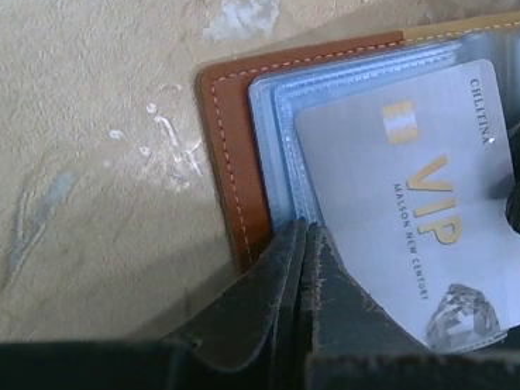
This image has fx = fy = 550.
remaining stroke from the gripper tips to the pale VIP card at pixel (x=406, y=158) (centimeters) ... 1.4
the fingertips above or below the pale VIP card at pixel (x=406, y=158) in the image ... below
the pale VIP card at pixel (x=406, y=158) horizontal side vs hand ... right
